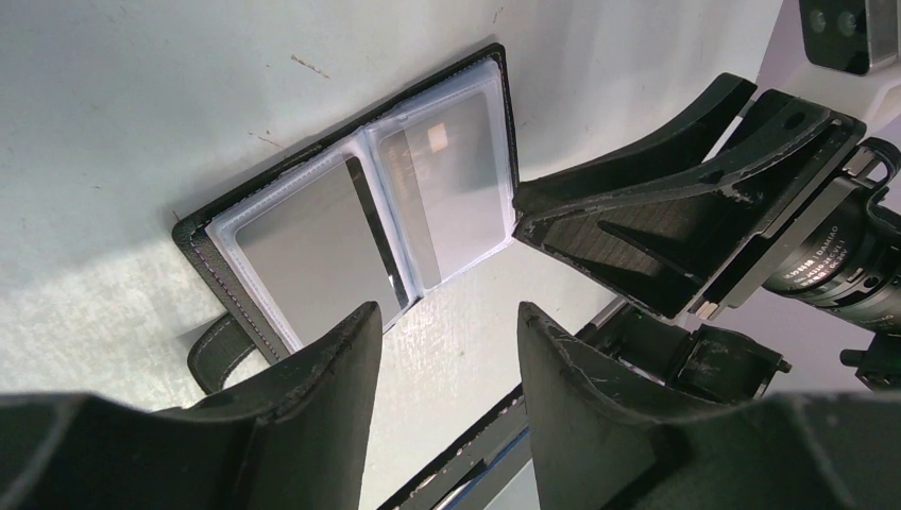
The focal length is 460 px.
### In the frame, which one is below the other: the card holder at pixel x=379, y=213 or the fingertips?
the fingertips

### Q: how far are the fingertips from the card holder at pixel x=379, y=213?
2.6 inches

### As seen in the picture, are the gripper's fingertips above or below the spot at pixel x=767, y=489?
above

